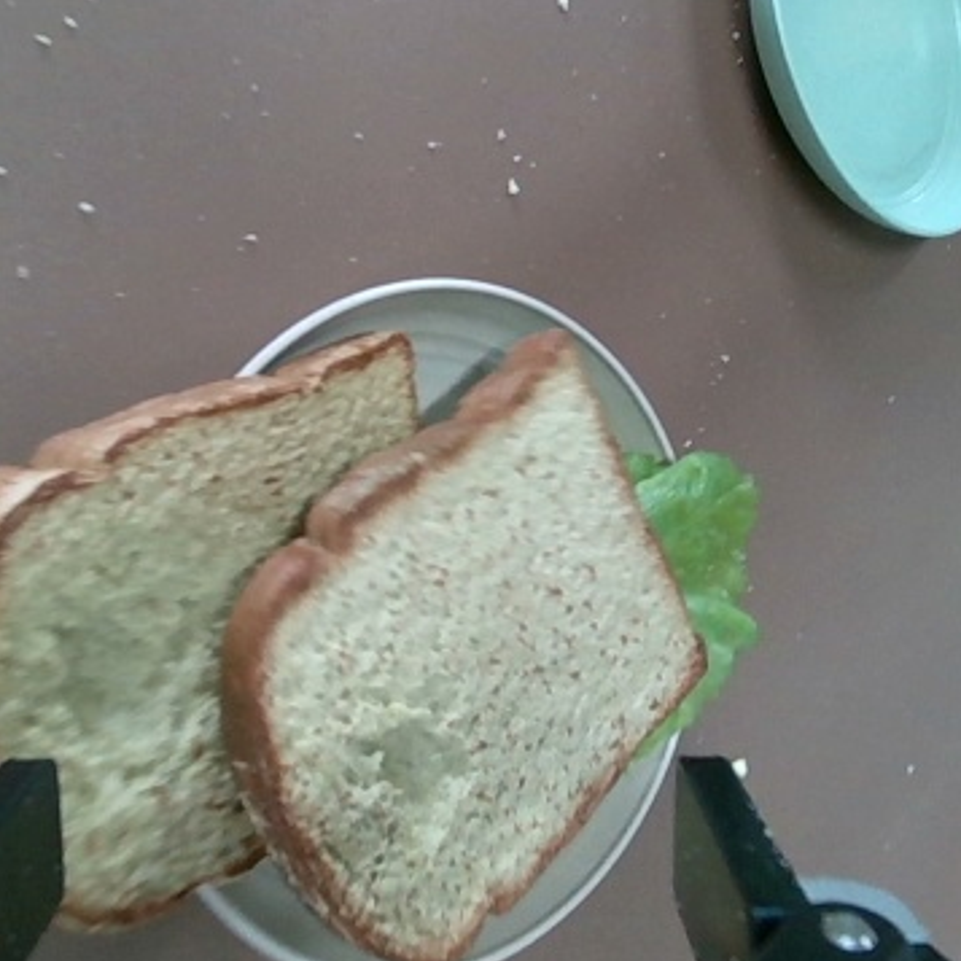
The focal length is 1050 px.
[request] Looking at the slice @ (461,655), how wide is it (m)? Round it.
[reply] 0.13 meters
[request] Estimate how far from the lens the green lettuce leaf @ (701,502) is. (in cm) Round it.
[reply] 34 centimeters
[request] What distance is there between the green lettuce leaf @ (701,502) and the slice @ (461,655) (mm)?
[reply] 119 millimeters
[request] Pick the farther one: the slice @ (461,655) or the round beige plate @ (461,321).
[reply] the round beige plate
